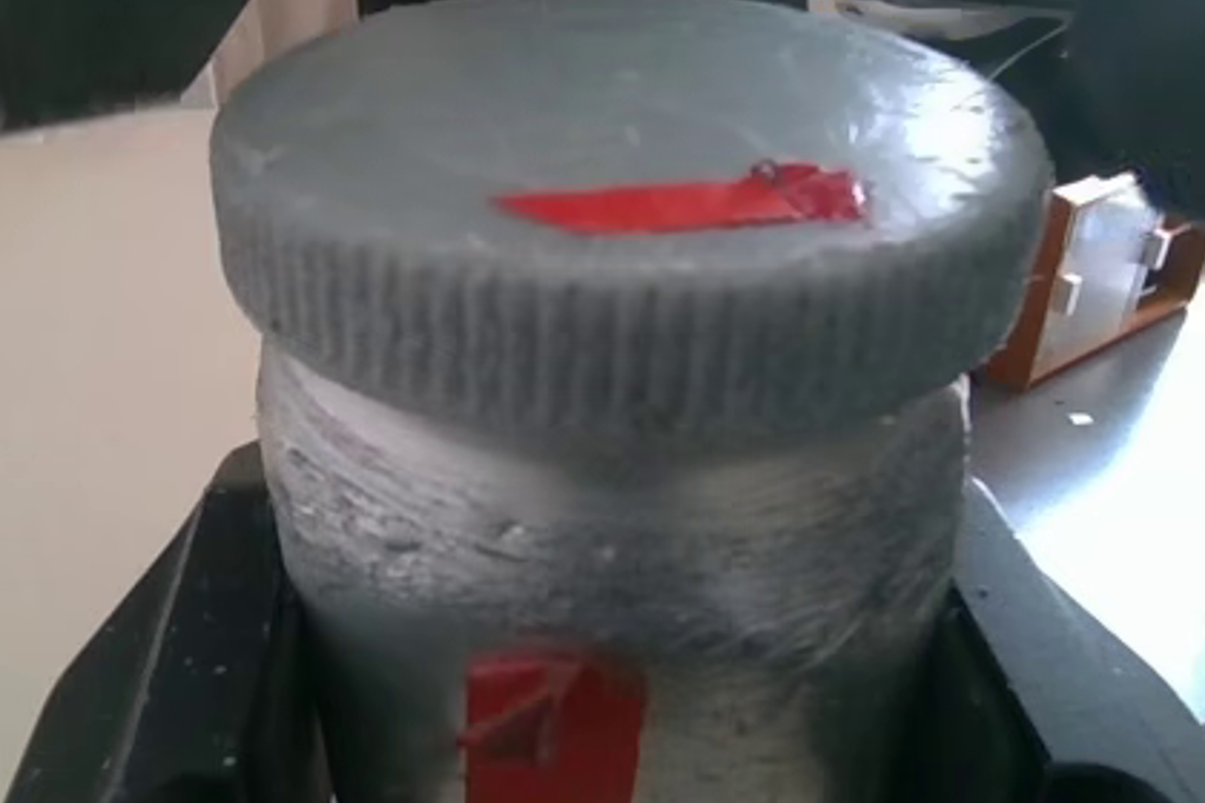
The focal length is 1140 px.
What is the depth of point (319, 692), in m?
0.074
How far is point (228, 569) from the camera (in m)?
0.071
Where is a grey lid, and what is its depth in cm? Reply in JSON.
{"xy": [707, 322], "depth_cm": 5.2}
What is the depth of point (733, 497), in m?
0.057
